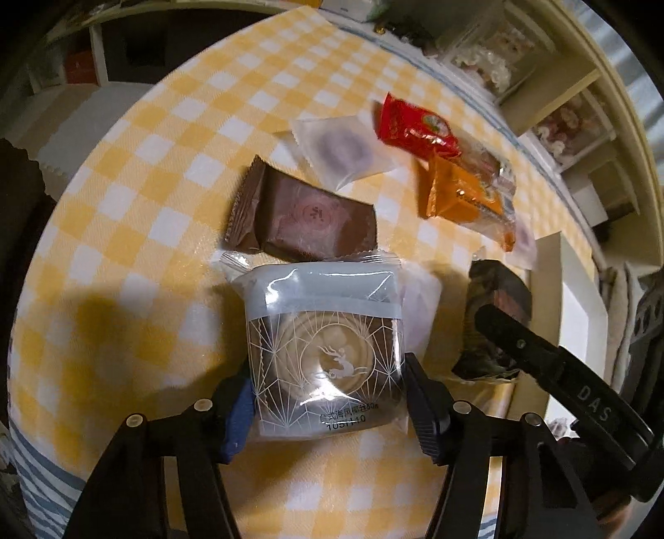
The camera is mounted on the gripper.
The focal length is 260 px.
how far away is the surface at [383, 417] from the camera in this shot
a. 6.4 in
b. 4.1 in
b.

how far away is the surface at [190, 355] from the camera in this shot
a. 5.4 in
b. 3.2 in
a.

how far away is the surface at [236, 245] from the camera in this shot
a. 4.0 in
b. 5.8 in
b.

how far away is the surface at [439, 340] from the camera in this shot
a. 14.5 in
b. 28.8 in
c. 7.3 in
c.

